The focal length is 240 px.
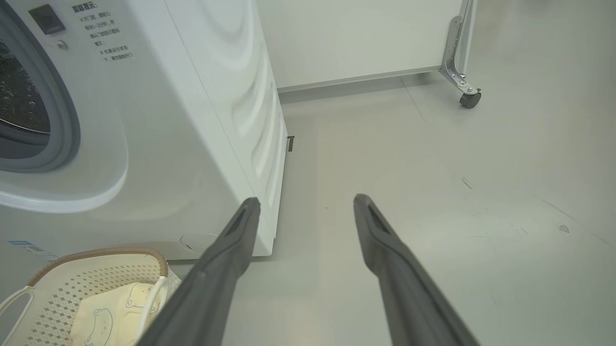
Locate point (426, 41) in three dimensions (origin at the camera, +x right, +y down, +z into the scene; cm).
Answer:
(39.9, -44.2, 79.6)

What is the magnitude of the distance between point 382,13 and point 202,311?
2.934ft

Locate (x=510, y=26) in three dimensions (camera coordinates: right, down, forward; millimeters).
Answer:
(1065, -771, 1207)

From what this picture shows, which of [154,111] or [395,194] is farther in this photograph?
[395,194]

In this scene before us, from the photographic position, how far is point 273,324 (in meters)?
0.419

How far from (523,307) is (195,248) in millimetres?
586

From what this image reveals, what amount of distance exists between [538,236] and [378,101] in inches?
23.82

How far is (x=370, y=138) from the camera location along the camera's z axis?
0.738 meters

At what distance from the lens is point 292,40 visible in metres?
0.776

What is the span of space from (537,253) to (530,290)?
82mm

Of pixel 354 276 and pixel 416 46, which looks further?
pixel 416 46

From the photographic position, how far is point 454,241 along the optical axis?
1.564 feet

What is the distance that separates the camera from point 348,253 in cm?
48.9

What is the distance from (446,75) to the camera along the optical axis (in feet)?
2.713

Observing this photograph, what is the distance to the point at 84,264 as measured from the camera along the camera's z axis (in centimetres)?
42.6

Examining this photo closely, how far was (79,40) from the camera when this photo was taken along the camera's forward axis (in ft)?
0.672

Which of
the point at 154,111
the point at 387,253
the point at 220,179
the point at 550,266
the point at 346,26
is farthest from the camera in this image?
the point at 346,26
